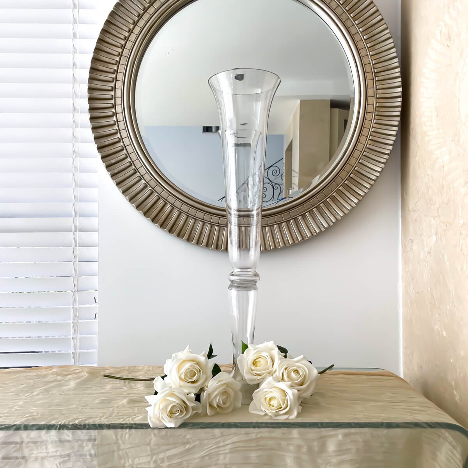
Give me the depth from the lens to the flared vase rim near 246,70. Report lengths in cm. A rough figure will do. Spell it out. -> one hundred twenty-one centimetres
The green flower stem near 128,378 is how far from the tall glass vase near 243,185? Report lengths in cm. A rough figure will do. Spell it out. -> forty-seven centimetres
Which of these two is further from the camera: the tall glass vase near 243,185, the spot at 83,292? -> the spot at 83,292
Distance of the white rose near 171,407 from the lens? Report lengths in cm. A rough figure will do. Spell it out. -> one hundred ten centimetres
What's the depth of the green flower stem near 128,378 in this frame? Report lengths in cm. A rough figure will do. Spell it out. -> one hundred thirty-six centimetres
